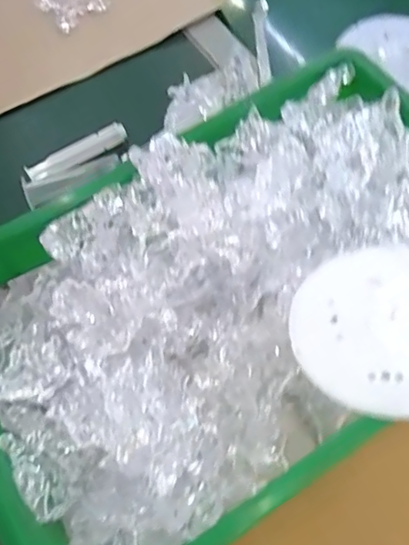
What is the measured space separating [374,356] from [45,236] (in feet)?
0.812

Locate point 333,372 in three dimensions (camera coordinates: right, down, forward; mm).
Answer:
(82, 65, 332)

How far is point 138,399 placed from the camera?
1.198 ft

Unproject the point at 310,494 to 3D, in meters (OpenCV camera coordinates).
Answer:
(0.078, 0.164, 0.376)

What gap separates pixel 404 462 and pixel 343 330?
0.118 metres

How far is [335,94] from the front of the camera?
1.422 feet

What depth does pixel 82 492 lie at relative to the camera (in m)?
0.349

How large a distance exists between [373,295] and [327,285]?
3.2 centimetres

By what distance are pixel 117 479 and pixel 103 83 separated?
0.443 metres

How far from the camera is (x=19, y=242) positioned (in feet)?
1.331

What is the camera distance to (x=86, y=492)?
1.145 ft

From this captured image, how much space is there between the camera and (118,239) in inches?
15.93

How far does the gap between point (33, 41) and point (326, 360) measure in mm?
546

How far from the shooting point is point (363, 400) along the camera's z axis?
319mm

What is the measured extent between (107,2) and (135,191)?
1.155ft

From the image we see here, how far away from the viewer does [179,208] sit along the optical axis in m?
0.381

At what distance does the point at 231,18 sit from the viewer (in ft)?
2.118

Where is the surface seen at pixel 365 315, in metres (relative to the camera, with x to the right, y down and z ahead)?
(0.109, 0.031, 0.356)
